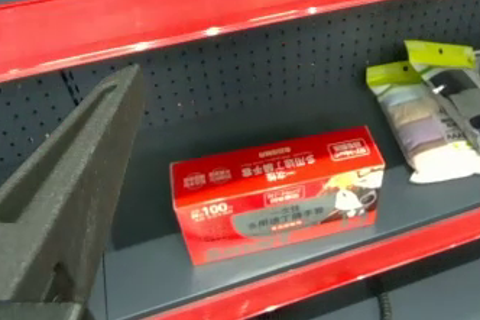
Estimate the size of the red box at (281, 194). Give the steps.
Actual span ≈ 22.8 cm
Edges: (177, 215), (383, 174)
Span in pixels = √((383 - 177)² + (215 - 174)²) = 210 px
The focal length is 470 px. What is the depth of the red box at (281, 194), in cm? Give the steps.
Distance = focal length × actual span / span in pixels = 470 × 22.8 / 210 = 51.0 cm
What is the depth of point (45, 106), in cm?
63.4
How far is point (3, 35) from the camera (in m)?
0.248
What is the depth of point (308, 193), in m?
0.517
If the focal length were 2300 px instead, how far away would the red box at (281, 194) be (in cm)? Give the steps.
Distance = focal length × actual span / span in pixels = 2300 × 22.8 / 210 = 249.7 cm
